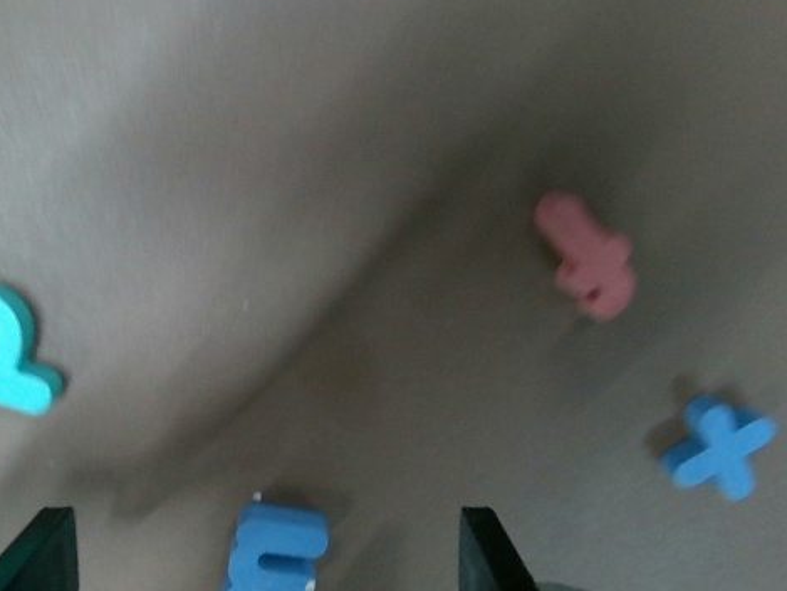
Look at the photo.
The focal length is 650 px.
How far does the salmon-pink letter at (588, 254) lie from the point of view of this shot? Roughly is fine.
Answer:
Approximately 16 centimeters.
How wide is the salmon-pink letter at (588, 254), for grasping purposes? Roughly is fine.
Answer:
Close to 2 centimeters.
